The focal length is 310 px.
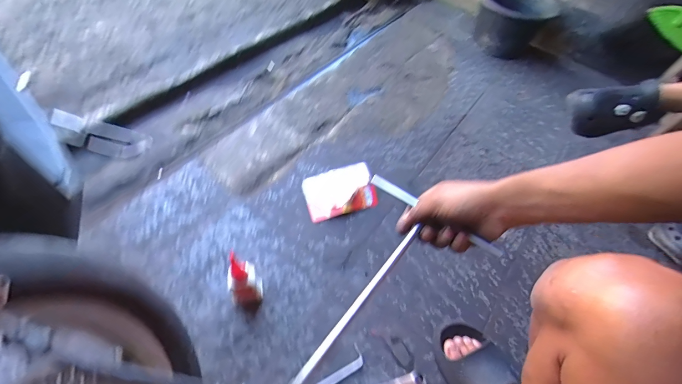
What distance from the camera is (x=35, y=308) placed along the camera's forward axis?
0.310 meters

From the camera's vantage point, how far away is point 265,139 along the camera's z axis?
34.80 inches

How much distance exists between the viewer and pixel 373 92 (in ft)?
3.385

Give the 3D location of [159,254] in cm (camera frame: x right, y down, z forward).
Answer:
(-37.9, 13.2, 65.4)

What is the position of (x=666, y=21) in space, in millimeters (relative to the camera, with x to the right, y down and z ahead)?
(1126, -590, 1080)

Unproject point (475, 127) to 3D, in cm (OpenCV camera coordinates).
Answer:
(42.4, -20.2, 98.5)

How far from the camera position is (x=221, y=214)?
0.716 metres

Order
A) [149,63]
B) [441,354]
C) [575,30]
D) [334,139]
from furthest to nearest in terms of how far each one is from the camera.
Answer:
[575,30] → [149,63] → [334,139] → [441,354]

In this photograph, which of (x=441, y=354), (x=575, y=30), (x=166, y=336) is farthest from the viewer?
(x=575, y=30)

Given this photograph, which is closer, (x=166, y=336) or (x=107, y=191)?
(x=166, y=336)

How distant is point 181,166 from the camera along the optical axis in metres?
0.793

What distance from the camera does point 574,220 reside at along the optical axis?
349 mm

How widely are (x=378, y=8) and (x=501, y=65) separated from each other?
0.615 metres

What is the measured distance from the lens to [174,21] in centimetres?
121.6

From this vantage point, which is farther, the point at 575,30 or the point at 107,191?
the point at 575,30

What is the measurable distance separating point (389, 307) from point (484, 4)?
111.3 cm

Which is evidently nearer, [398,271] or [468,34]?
[398,271]

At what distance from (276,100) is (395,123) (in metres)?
0.388

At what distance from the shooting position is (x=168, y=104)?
39.68 inches

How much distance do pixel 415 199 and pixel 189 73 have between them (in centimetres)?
95.0

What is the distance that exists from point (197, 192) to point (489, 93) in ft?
3.286

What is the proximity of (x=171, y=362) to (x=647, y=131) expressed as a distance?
1.316 metres

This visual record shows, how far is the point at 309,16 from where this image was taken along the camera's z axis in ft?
4.507
